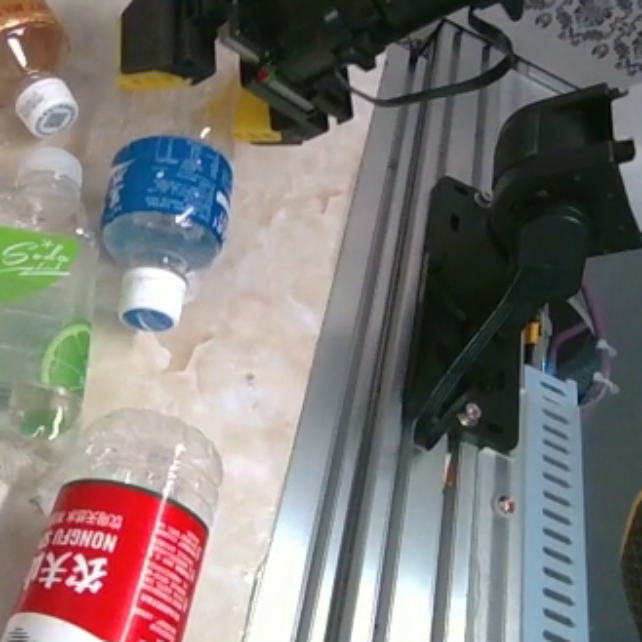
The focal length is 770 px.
To get to the lime-labelled bottle at 12,389, must the red label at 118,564 move right or left in the picture?
=> left
From the camera's view, compared with the blue-labelled bottle at 168,190, is the lime-labelled bottle at 12,389 right or left?
=> left
As the picture shows it, must the red-labelled bottle at 96,629 be moved right or left so that it lines up with the unmoving gripper?
=> right
To drag the lime-labelled bottle at 12,389 across to the blue-labelled bottle at 168,190, does it go up or down in the image?
=> up
Look at the red-labelled bottle at 96,629. Is the blue-labelled bottle at 168,190 closer to the camera than that, or farther?
=> farther
Hey, if I want the gripper to line up with the red-labelled bottle at 96,629, should it head down or up in the picture?
=> down
Which way, up or down in the image, would the blue-labelled bottle at 168,190 have to slide to end up at the red label?
=> down
In the direction the gripper is pointing, would moving 6 cm leave the fingertips short of the red label?
=> yep
